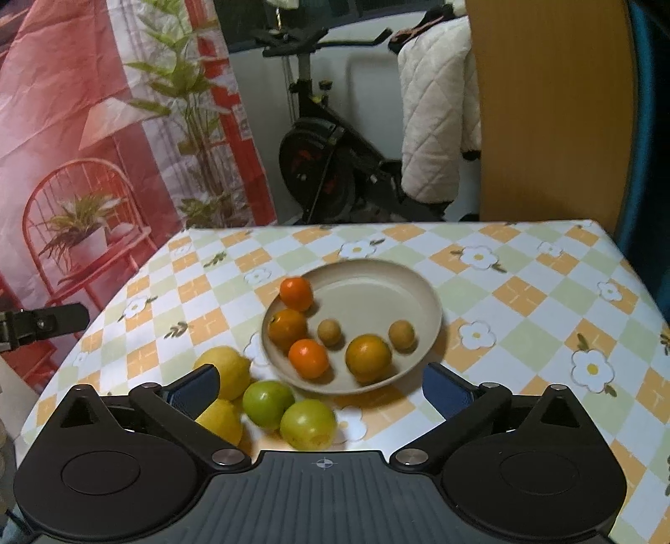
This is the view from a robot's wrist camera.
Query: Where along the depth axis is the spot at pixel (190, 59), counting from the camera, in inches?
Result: 30.7 in
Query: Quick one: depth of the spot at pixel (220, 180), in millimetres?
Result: 1070 mm
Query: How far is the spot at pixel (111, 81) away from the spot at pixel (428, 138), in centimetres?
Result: 95.9 cm
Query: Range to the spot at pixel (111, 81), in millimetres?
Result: 634 mm
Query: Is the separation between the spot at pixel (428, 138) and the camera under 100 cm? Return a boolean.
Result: true
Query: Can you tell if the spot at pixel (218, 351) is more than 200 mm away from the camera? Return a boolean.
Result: true
